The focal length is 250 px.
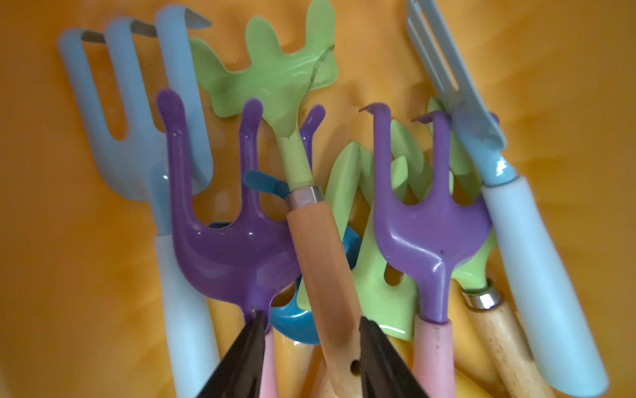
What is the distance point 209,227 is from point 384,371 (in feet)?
0.302

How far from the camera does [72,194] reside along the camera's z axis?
0.106 metres

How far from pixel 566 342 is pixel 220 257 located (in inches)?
6.77

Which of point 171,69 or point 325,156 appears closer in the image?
point 171,69

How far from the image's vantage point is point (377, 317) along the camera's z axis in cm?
13.4

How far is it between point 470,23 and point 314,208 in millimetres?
136

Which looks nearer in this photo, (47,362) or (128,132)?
(47,362)

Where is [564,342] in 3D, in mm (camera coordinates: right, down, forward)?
(119, 65, 125)

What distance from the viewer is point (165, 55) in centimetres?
10.3

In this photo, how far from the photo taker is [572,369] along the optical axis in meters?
0.124

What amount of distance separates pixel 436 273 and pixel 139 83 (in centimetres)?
16.4

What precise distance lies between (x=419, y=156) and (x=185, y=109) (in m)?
0.120

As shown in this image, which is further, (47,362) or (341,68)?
(341,68)

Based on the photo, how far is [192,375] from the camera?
0.423ft

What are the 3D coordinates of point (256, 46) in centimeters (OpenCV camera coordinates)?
(-3.0, -6.8, 11.6)

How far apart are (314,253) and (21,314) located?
10.8 cm

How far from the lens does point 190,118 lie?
10.8 cm

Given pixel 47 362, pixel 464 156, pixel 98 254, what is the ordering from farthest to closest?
pixel 464 156
pixel 98 254
pixel 47 362

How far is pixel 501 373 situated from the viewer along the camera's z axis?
150 mm

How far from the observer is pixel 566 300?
12.3cm

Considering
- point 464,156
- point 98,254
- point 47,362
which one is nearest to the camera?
point 47,362

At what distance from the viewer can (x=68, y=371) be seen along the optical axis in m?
0.093

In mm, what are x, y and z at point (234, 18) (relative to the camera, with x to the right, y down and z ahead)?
(-47, -94, 134)
